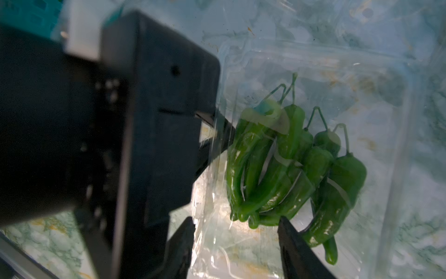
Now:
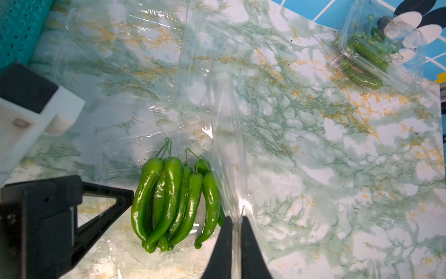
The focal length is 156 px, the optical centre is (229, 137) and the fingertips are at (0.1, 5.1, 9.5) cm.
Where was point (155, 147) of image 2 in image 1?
[268, 81]
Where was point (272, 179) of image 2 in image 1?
[421, 184]
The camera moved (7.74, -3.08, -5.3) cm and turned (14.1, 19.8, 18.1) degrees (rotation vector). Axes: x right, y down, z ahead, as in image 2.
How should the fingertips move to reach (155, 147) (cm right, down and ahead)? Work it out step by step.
Same point in image 1: (268, 81)
Lens distortion: small
With the camera's turn undone = (268, 81) rotated by (-14.1, -19.8, -18.1) degrees = (201, 121)
Shift in x = 201 - 155 = 46 px
Pixels from centre = 201 - 229 = -28 px
Depth = (focal length * move right - pixels from centre * move ahead) / shift = (156 * 7.74 - (-28) * (-5.3)) / 46 = (1207.44 - 148.4) / 46 = 1059.04 / 46 = 23.0 cm
Right of the camera = (x - centre x) * depth / focal length = (155 - 229) * 23.0 / 156 = -10.9 cm
Down from the camera = (y - centre y) * depth / focal length = (147 - 137) * 23.0 / 156 = 1.5 cm
Offset = (right, down, depth) - fingertips = (-10.9, 1.5, 23.0) - (0.1, 5.1, 9.5) = (-11.0, -3.6, 13.5) cm
Between the fingers? no
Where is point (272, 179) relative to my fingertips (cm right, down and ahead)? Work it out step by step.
Same point in image 1: (421, 184)
Lens distortion: small
With the camera's turn undone = (421, 184) rotated by (-14.1, -19.8, -18.1) degrees = (337, 166)
Shift in x = 337 - 272 = 65 px
Pixels from centre = 337 - 229 = 108 px
Depth = (focal length * move right - pixels from centre * move ahead) / shift = (156 * 7.74 - 108 * (-5.3)) / 65 = (1207.44 - (-572.4)) / 65 = 1779.84 / 65 = 27.4 cm
Right of the camera ≈ 7.4 cm
Down from the camera ≈ 7.0 cm
Offset = (right, down, depth) - fingertips = (7.4, 7.0, 27.4) - (0.1, 5.1, 9.5) = (7.3, 1.9, 17.9) cm
Between the fingers? no
